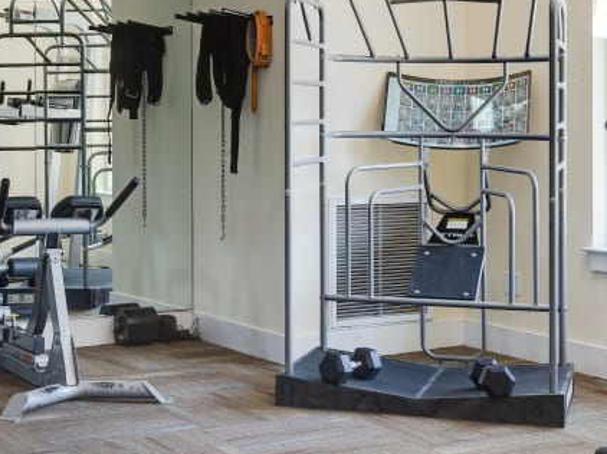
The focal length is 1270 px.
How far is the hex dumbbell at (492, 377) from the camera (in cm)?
493.4
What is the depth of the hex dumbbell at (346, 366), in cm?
523.8
